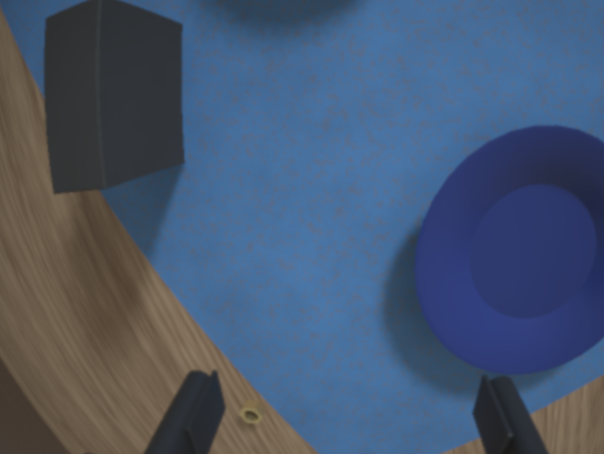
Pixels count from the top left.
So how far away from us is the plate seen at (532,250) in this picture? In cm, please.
Somewhere near 17.8 cm.
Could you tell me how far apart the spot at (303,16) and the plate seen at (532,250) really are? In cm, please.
Around 17.4 cm, point to point.
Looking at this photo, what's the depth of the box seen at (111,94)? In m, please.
Roughly 0.134 m.
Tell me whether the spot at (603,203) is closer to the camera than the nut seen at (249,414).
yes
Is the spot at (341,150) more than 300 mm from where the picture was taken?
no
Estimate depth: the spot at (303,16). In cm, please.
I'd estimate 17.1 cm.
